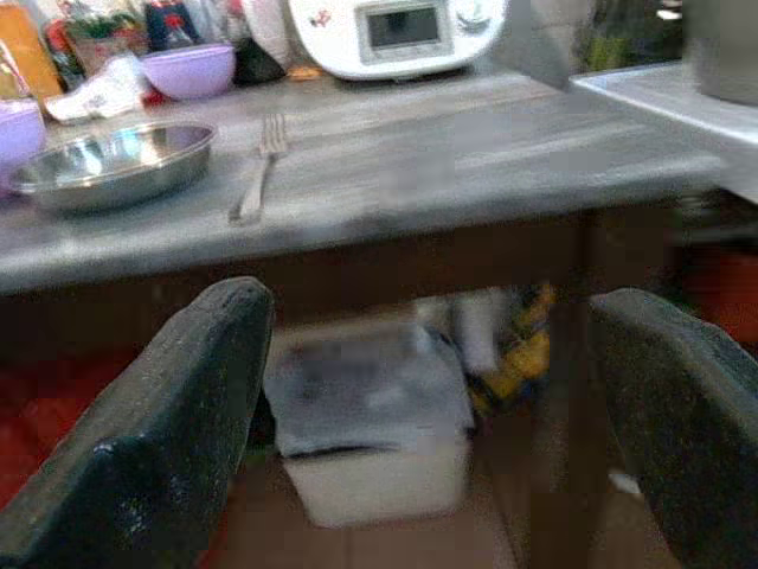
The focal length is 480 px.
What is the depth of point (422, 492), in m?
0.85
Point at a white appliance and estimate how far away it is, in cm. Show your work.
Pixel: (357, 38)
Opposite edges: (302, 39), (495, 39)
Apparent size = 495 - 302 = 193 px
Real size ≈ 24.8 cm
Depth = focal length × real size / apparent size = 480 × 24.8 / 193 = 61.7 cm
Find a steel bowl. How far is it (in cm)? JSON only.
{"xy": [109, 160], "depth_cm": 41.2}
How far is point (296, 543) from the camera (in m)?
0.87
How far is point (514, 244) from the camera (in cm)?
31.7
